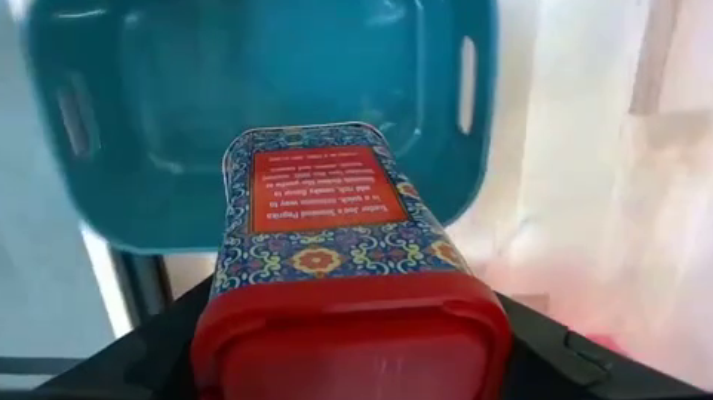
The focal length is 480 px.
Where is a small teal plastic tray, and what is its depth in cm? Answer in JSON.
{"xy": [188, 52], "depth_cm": 21.2}
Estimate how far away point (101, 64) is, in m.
0.194
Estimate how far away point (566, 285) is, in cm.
25.3
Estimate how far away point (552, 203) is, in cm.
23.4
